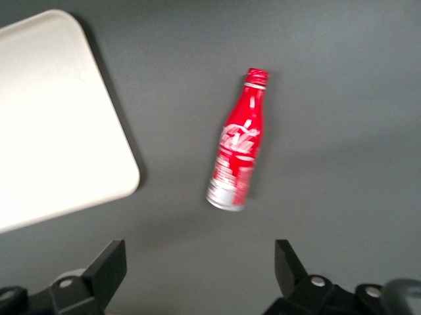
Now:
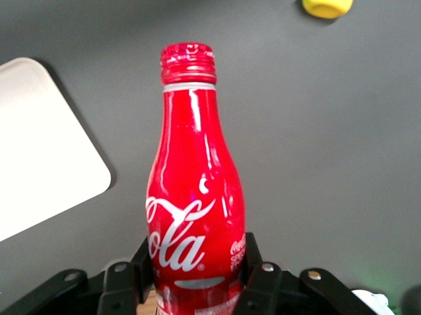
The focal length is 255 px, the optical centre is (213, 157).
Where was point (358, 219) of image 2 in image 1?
out of view
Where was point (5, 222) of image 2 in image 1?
[13, 209]
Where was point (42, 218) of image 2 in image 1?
[53, 212]
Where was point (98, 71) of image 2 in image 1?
[145, 39]
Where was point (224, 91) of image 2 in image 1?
[307, 86]
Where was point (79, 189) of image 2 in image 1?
[100, 186]
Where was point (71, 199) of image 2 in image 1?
[89, 195]
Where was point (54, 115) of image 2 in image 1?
[83, 89]
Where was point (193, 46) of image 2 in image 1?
moved
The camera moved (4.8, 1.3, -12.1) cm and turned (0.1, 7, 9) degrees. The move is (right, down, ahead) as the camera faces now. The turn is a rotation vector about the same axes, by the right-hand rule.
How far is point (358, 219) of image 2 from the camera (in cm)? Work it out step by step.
Match in image 1: out of view, so can't triangulate
Estimated depth ≈ 59.0 cm
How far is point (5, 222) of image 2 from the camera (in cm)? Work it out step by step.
Match in image 1: (13, 209)
Lens distortion: small
Without the rotation = (13, 209) rotated by (-0.1, -7, -9) degrees = (-30, 252)
Disparity in x = -30 - 5 = -35 px
Pixels from centre = -30 - 213 = -243 px
Depth = (focal length × move right - pixels from centre × move ahead) / disparity = (255 × 4.8 - (-243) × (-12.1)) / (-35) = (1224 - 2940.3) / (-35) = -1716.3 / (-35) = 49.0 cm
